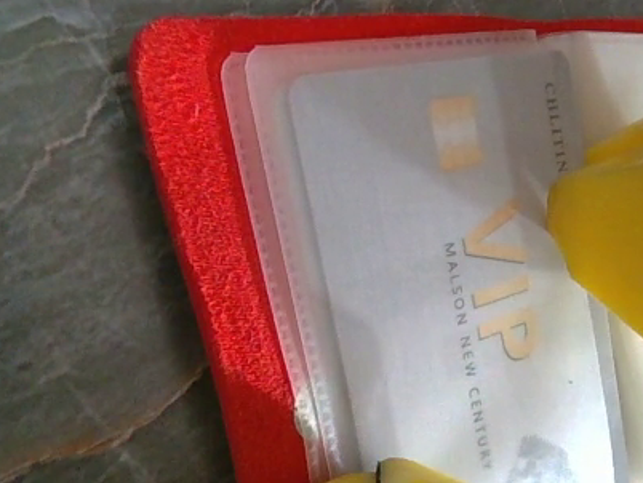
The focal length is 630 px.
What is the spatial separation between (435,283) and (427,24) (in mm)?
42

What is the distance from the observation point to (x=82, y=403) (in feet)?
0.25

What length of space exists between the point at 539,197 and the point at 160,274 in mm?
64

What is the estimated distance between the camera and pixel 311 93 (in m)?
0.09

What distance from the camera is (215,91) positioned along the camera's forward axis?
8.3cm

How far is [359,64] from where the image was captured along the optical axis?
0.09 metres

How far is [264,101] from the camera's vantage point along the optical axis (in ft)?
0.28

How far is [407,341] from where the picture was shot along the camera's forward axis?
0.09 m

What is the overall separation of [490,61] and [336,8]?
0.087 ft

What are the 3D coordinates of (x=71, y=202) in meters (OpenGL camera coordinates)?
(-0.030, 0.005, -0.078)

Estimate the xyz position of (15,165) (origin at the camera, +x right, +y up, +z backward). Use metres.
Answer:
(-0.035, 0.009, -0.075)

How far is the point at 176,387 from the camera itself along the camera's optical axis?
0.08m

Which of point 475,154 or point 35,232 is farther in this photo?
point 475,154

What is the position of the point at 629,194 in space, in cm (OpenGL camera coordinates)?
(4.5, 0.7, -8.8)

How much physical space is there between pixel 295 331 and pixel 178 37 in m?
0.04

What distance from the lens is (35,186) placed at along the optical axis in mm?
76

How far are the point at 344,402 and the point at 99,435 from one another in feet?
0.10

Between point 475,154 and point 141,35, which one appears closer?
point 141,35

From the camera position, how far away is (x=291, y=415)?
85mm

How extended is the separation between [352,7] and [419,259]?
43 mm

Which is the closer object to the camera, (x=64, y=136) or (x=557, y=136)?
(x=64, y=136)
